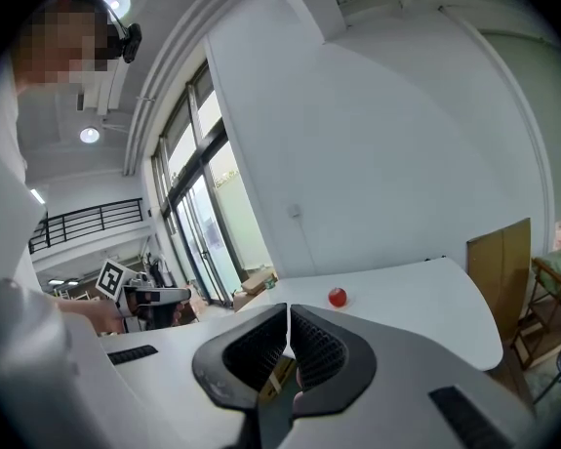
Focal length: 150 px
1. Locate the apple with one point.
x=339, y=298
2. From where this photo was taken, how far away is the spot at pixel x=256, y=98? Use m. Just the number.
1.01
